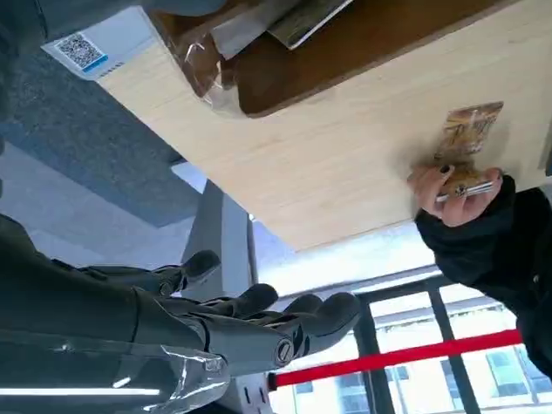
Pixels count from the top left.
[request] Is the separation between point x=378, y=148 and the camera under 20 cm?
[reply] no
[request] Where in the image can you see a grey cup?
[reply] I can't tell, because I don't see any grey cup.
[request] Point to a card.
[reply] x=466, y=139
